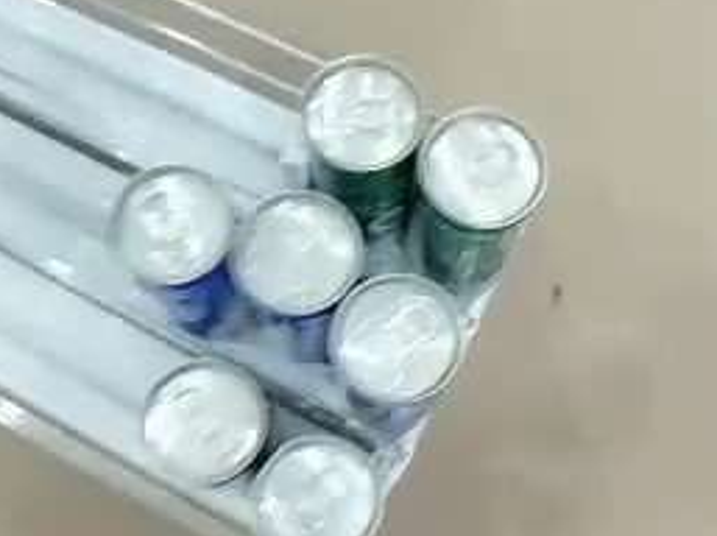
**With respect to the picture, does the dark can at (174, 213) head down or up to reach the rack at (54, 79)?**
up

**The blue can at (297, 255) stays where it is. Does the dark can at (174, 213) need to be moved left or right to reach it?**
right

**What camera-frame translation would place the rack at (54, 79) exactly where the blue can at (297, 255) is (left/right, up/down, forward/back)? (Unit: cm) Count left and up and forward as positive.**
(-13.5, -11.6, -17.0)

**With fingers that open to 10 centimetres, is the blue can at (297, 255) too wide for the gripper to close around it? Yes or no?**
no

